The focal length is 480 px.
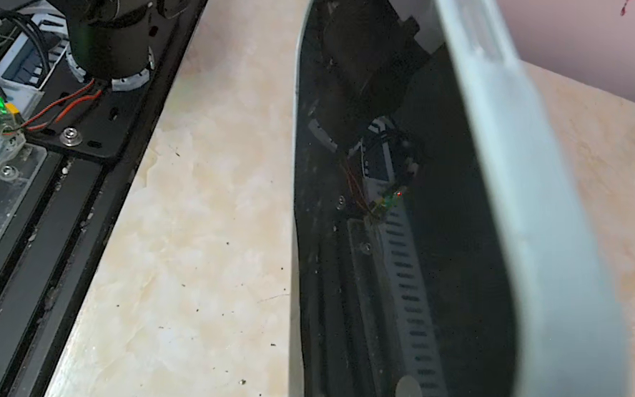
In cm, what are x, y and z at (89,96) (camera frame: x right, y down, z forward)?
(-18.8, -7.7, 42.3)

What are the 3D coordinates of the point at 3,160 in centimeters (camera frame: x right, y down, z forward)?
(-23.4, -2.5, 38.3)

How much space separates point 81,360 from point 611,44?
79.6 cm

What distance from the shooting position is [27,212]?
36.9cm

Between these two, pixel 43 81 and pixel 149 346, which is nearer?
pixel 149 346

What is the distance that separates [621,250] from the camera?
1.696ft

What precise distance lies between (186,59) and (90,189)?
170 mm

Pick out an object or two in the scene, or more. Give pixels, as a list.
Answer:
- black screen [389, 267]

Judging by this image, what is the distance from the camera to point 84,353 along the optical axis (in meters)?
0.323

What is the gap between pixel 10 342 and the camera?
0.318m

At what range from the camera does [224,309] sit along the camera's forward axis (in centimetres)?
36.4

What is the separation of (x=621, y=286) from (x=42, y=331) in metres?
0.531

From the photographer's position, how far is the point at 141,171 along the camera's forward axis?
415 mm

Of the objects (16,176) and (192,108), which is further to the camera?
(192,108)

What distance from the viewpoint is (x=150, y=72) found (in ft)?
1.528

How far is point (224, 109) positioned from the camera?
47.9 centimetres

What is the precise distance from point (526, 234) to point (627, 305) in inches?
21.21

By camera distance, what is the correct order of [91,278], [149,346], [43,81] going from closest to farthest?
[149,346]
[91,278]
[43,81]
